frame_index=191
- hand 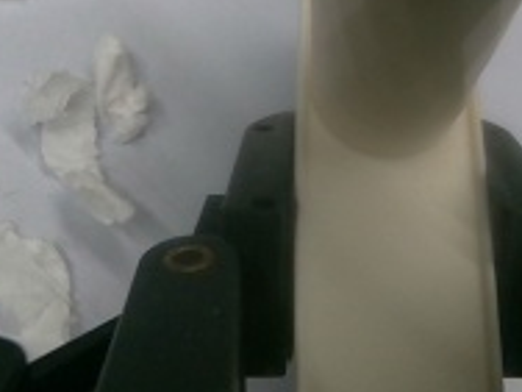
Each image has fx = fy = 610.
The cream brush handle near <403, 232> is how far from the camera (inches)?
The z-distance from the camera to the cream brush handle near <403, 232> is 3.3 inches.
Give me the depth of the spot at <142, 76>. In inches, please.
Relative to the camera, the spot at <142, 76> sits at a depth of 7.2 inches.
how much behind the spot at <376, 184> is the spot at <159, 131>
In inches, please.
The range offset of the spot at <159, 131> beyond the spot at <376, 184> is 3.5 inches.
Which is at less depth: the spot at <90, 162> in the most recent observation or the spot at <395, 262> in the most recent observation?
Between the spot at <90, 162> in the most recent observation and the spot at <395, 262> in the most recent observation, the one that comes first in depth is the spot at <395, 262> in the most recent observation.
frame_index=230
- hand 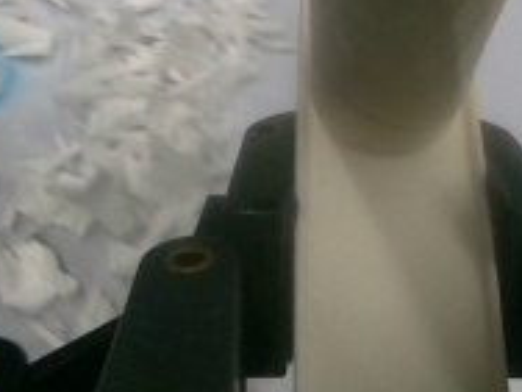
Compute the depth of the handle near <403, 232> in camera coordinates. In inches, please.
In this image, the depth of the handle near <403, 232> is roughly 3.3 inches.
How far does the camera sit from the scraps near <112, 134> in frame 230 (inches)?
Looking through the camera, the scraps near <112, 134> in frame 230 is about 9.0 inches away.
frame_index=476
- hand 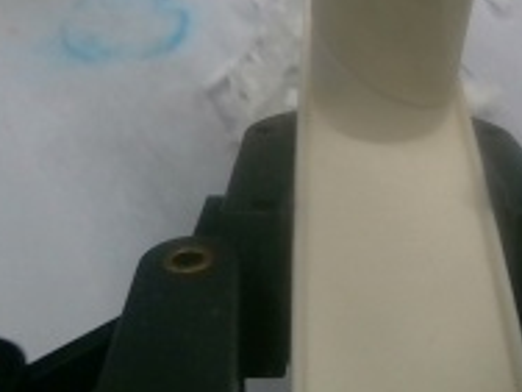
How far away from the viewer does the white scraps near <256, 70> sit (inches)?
Seen from the camera, the white scraps near <256, 70> lie at a depth of 8.7 inches.
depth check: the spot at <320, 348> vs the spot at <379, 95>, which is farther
Comparing the spot at <320, 348> with the spot at <379, 95>, the object at greater depth is the spot at <379, 95>.
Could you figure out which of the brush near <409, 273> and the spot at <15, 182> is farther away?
Ranking the brush near <409, 273> and the spot at <15, 182> by depth, the farther comes out as the spot at <15, 182>.
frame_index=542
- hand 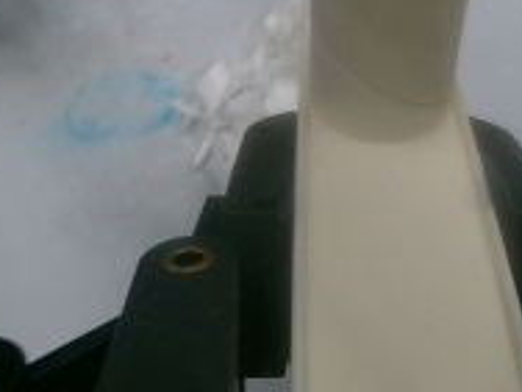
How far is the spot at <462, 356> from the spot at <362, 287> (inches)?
Between the spot at <462, 356> and the spot at <362, 287>, the distance is 0.6 inches.
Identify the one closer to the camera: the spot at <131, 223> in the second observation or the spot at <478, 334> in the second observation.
Of the spot at <478, 334> in the second observation and the spot at <131, 223> in the second observation, the one nearer the lens is the spot at <478, 334> in the second observation.
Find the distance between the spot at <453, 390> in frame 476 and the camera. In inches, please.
The camera is separated from the spot at <453, 390> in frame 476 by 2.6 inches.
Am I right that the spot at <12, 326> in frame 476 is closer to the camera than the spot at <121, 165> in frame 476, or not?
yep
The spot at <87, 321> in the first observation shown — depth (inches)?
The range from the camera to the spot at <87, 321> in the first observation shown is 6.2 inches.
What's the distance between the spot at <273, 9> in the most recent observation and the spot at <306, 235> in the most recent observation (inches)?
Taking depth into account, the spot at <273, 9> in the most recent observation and the spot at <306, 235> in the most recent observation are 10.0 inches apart.
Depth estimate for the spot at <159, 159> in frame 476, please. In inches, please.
Along the camera's viewing axis, the spot at <159, 159> in frame 476 is 8.0 inches out.
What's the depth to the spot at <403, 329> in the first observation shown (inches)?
The picture puts the spot at <403, 329> in the first observation shown at a depth of 3.0 inches.
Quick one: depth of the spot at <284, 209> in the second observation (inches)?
The camera is separated from the spot at <284, 209> in the second observation by 3.3 inches.
